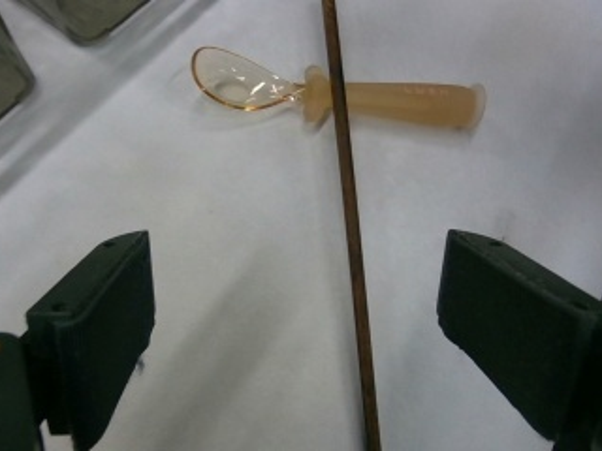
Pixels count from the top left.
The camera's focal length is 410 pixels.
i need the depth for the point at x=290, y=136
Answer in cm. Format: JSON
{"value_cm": 18.2}
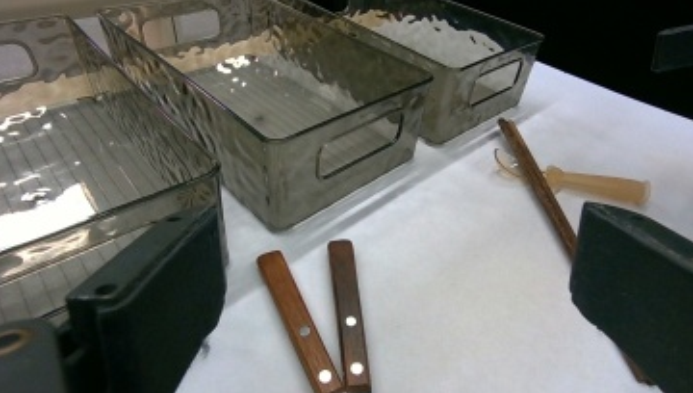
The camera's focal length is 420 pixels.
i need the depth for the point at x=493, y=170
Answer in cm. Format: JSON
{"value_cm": 36.1}
